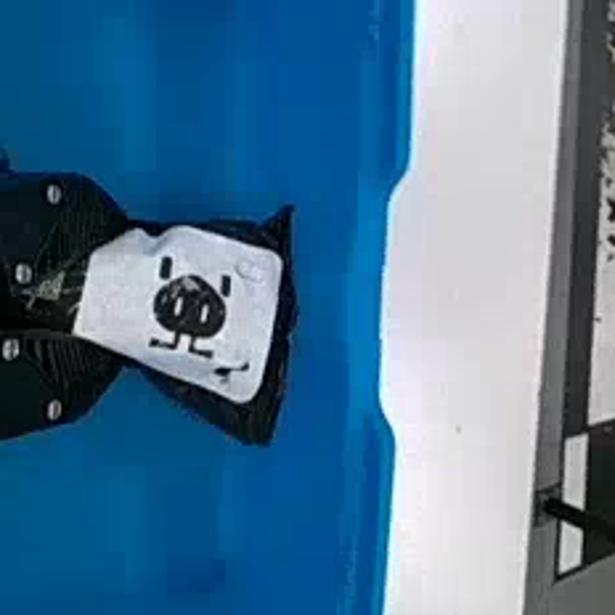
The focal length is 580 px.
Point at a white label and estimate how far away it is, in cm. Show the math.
Location: (178, 308)
Endpoints: (88, 277), (271, 331)
Span in the image = √((271 - 88)² + (331 - 277)²) = 191 px
True span ≈ 6.0 cm
Depth = focal length × true span / span in the image = 580 × 6.0 / 191 = 18.2 cm
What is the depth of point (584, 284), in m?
1.602
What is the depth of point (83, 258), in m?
0.166
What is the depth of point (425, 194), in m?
0.284
